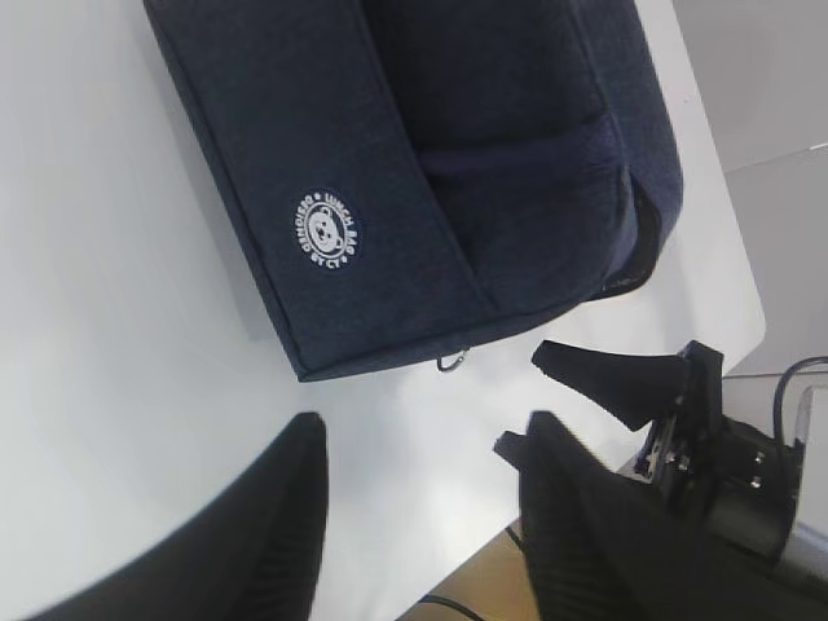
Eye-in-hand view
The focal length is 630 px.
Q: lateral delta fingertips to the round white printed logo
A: About 1.6 inches left.
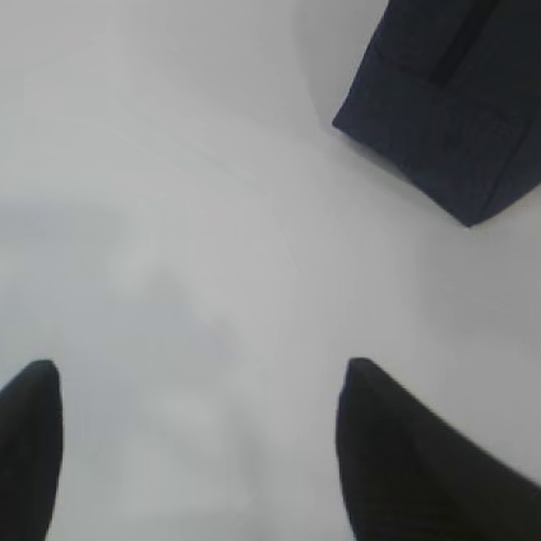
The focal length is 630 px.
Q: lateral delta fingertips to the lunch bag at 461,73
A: About 5.8 inches right.
